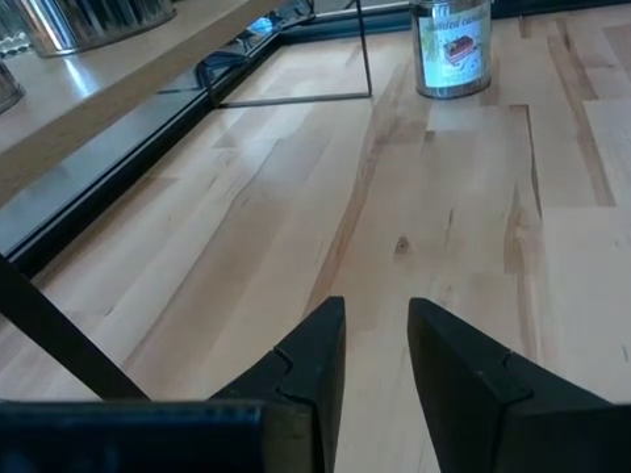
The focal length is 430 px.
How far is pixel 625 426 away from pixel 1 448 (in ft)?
0.176

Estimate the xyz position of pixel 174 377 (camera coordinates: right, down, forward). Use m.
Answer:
(-0.065, 0.066, 0.200)

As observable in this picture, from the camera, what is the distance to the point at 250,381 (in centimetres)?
6.5

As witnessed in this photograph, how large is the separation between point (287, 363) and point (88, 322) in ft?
0.744

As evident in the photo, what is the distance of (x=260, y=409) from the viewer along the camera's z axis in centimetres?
3.6

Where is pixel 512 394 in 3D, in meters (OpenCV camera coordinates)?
(0.028, 0.023, 0.059)

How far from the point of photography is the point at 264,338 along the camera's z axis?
8.19 inches

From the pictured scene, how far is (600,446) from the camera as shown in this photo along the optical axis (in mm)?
39

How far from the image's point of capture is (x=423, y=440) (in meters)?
0.149

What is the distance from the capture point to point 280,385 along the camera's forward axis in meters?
0.062

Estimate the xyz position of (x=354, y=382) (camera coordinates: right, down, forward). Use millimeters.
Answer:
(16, 61, 174)

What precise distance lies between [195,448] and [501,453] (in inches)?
1.72

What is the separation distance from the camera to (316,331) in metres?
0.084

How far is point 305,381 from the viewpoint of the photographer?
0.209ft

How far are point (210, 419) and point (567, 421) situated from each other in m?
0.037

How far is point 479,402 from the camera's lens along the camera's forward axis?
0.064 metres
